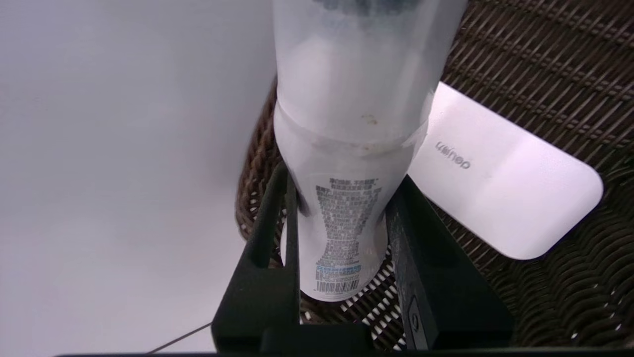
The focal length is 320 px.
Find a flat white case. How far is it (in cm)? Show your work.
Pixel: (500, 193)
Opposite edges: (469, 230), (526, 130)
Apparent span = √((526 − 469)² + (230 − 130)²) = 115 px
Actual span ≈ 6.2 cm
Distance = focal length × actual span ÷ apparent span = 320 × 6.2 ÷ 115 = 17.3 cm
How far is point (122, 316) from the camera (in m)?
0.292
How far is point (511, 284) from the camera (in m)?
0.189
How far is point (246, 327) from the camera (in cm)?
8.7
